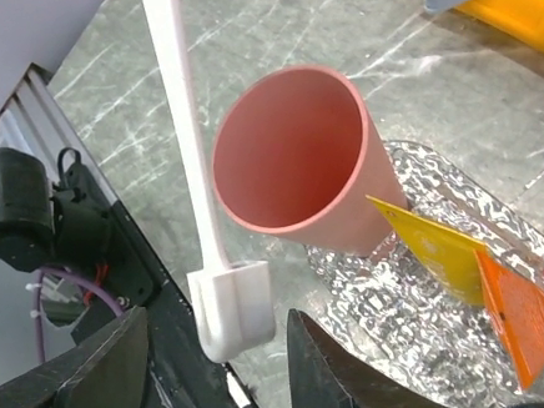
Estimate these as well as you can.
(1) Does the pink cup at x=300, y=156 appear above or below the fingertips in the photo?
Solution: Above
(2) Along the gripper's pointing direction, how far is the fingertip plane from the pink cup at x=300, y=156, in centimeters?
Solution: 16.6 cm
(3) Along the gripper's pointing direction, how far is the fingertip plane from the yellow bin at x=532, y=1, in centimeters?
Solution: 20.9 cm
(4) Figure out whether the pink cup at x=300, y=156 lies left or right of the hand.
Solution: Right
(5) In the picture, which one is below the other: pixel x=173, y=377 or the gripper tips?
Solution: Pixel x=173, y=377
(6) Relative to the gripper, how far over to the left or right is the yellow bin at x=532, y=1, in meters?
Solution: Right by 0.173 m
